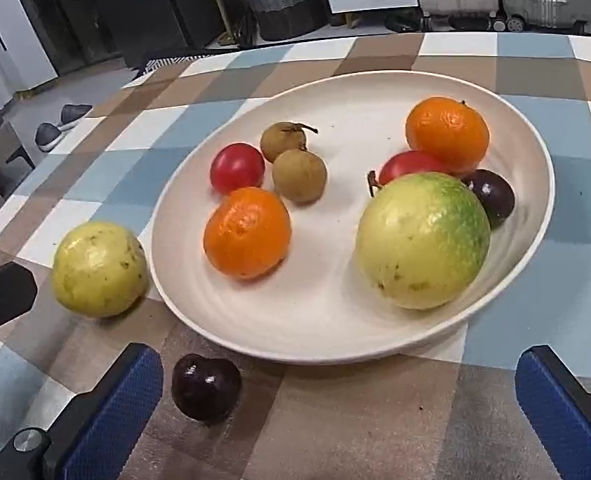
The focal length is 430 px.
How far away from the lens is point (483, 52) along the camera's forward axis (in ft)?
0.98

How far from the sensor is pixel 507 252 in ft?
0.53

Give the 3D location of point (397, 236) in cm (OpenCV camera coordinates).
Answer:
(3.3, -0.1, 13.7)

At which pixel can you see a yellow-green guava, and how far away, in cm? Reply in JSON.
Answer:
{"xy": [422, 241], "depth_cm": 13.4}

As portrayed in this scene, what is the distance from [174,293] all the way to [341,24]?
5.709 feet

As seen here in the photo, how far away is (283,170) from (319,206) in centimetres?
2.7

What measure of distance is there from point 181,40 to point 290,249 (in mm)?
1995

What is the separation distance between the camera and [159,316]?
21.0 cm

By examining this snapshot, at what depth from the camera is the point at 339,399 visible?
153 millimetres

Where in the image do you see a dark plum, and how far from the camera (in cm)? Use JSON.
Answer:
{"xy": [206, 387], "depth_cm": 14.9}

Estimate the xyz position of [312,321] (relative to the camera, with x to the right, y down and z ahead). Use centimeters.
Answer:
(0.7, 3.4, 17.7)

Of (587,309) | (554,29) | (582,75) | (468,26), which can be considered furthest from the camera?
(468,26)

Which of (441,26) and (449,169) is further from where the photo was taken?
(441,26)

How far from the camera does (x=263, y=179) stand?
0.24m

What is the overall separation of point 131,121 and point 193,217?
8.77 inches

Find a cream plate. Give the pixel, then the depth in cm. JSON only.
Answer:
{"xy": [522, 140], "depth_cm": 18.7}

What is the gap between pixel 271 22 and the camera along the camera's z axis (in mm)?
1655

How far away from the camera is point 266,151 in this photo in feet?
0.80

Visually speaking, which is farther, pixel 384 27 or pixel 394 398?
pixel 384 27

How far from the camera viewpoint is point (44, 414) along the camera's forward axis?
0.18 metres
